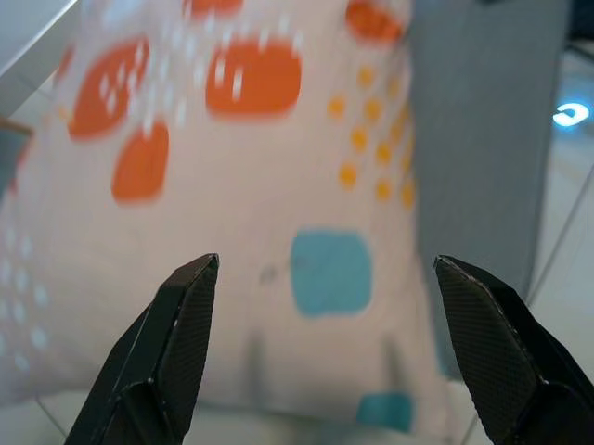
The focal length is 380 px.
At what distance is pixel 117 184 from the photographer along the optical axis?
0.745 feet

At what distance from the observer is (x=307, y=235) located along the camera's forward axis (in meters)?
0.21

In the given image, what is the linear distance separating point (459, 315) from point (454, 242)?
20.7 centimetres

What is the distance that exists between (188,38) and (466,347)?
0.24 m

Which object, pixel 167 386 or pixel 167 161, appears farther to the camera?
pixel 167 161

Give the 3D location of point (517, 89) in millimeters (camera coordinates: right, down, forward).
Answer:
(200, -115, 336)

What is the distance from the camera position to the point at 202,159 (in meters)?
0.22

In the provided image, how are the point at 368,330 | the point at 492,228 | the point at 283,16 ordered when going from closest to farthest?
the point at 368,330 < the point at 283,16 < the point at 492,228

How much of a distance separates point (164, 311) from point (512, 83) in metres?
0.37

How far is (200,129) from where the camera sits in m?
0.23

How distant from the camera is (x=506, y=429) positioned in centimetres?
7.9

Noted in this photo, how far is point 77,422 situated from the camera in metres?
0.06

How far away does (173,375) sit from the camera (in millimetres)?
75

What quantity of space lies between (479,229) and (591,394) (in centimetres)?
24.5

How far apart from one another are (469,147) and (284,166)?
0.623 feet

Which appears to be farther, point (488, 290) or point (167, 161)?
point (167, 161)

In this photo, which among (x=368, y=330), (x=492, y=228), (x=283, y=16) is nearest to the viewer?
(x=368, y=330)

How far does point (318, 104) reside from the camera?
226 mm

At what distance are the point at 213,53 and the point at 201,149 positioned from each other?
0.07 m

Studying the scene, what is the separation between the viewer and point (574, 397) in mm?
66

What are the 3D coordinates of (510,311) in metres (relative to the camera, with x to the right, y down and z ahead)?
(0.047, 0.021, 0.082)

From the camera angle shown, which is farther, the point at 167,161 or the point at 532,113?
the point at 532,113

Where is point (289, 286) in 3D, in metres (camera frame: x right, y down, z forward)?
(-0.004, 0.038, 0.204)
